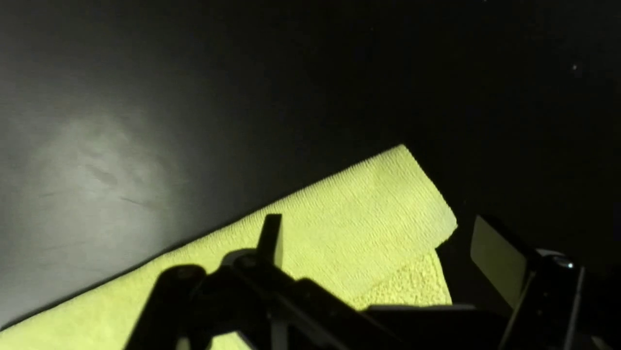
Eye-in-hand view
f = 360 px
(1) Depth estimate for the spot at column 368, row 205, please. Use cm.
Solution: It's about 23.3 centimeters away.
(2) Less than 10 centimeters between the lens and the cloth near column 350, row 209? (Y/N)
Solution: N
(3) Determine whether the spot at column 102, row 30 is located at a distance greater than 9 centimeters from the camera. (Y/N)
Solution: Y
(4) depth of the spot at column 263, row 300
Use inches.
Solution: 3.8 inches from the camera.
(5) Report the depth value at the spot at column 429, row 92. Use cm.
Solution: 21.5 centimeters from the camera.
